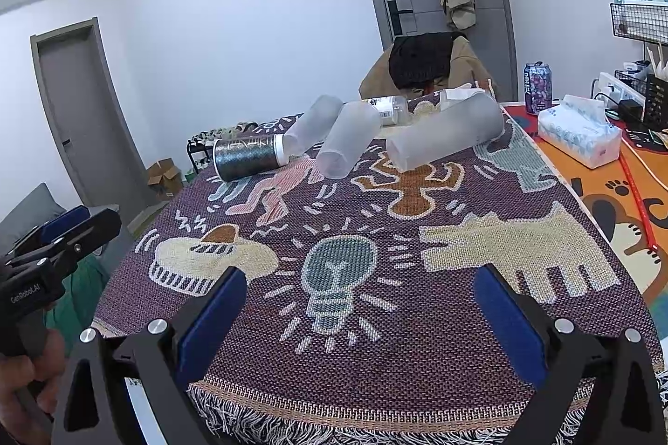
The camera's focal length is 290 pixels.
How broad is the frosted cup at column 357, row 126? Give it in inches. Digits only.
2.6

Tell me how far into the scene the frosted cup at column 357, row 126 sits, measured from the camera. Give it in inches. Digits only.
19.0

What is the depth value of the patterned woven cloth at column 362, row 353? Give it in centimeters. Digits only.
19.7

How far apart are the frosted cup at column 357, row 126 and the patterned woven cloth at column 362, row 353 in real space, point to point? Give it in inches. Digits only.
14.4

